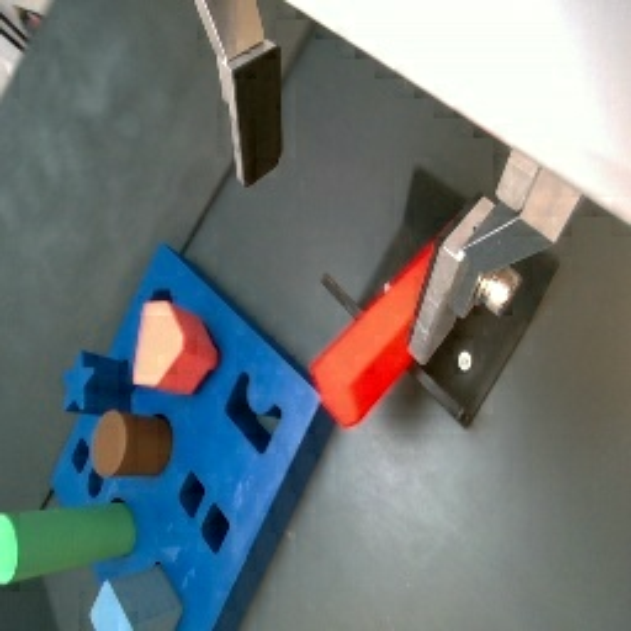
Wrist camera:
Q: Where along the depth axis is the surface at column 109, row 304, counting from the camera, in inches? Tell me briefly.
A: Roughly 17.6 inches.
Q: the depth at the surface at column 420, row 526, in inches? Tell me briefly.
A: Somewhere near 11.7 inches.
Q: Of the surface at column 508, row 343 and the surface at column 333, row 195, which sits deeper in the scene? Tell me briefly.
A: The surface at column 333, row 195 is further.
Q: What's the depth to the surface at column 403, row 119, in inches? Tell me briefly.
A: It's about 14.6 inches away.
